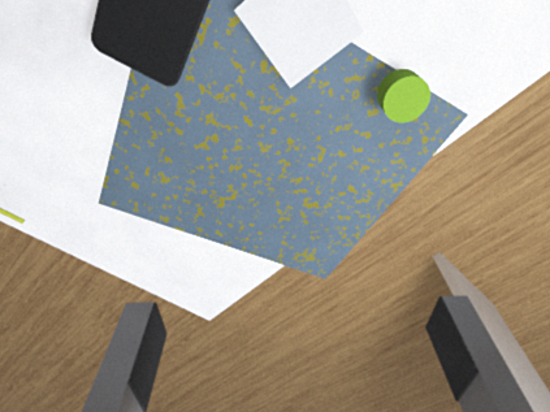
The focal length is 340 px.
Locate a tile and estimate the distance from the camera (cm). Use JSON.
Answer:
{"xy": [301, 14], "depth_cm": 26.6}

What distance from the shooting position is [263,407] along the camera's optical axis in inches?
83.89

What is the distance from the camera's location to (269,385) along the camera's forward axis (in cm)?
195.7

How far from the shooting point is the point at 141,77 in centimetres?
29.9

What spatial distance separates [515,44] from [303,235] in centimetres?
27.4

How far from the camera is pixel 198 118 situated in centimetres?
32.1

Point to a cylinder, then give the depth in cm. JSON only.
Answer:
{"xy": [403, 95], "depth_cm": 28.9}

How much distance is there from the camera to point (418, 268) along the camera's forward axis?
138.9 centimetres

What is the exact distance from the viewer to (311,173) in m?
0.359

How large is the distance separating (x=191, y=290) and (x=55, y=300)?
4.272 feet

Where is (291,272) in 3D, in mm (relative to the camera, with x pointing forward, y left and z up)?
(1383, -71, -273)

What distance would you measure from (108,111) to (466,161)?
43.12 inches

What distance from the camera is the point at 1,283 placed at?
138.0 cm

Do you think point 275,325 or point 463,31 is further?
point 275,325

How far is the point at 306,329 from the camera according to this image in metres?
1.629

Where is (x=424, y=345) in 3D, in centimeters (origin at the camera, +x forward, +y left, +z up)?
(174.7, -79.2, -73.7)

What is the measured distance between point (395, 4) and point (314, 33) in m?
0.068
